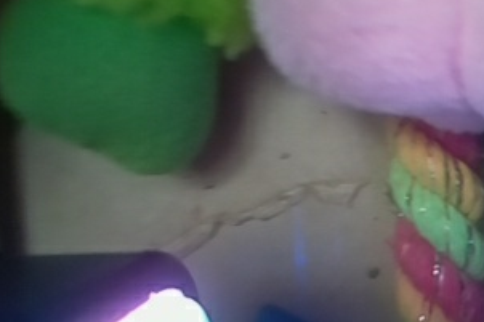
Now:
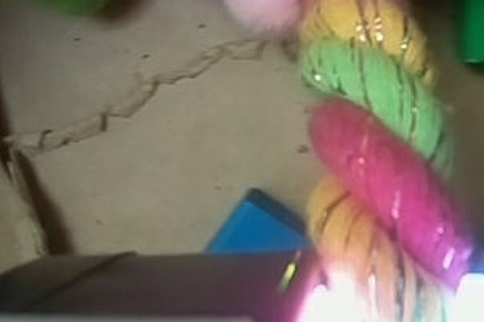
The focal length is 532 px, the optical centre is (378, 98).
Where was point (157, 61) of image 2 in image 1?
[225, 196]
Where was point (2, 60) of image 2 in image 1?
[33, 171]
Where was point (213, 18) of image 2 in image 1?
[301, 149]
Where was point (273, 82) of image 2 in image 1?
[367, 238]
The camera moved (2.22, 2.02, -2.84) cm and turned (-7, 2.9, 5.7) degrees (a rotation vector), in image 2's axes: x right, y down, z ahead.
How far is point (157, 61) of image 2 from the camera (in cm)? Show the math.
Match in image 1: (225, 196)
Lens distortion: small
Without the rotation = (225, 196) rotated by (7, -2.9, -5.7) degrees = (206, 147)
Disparity in y = 147 - 61 = 86 px
Pixels from centre = 147 - 98 = 49 px
Depth = (focal length * move down - pixels from centre * move ahead) / disparity = (532 * 2.02 - 49 * (-2.84)) / 86 = (1074.64 - (-139.16)) / 86 = 1213.8 / 86 = 14.1 cm
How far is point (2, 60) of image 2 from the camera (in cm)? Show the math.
Match in image 1: (33, 171)
Lens distortion: too large to triangulate
Depth by eye ≈ 13.6 cm
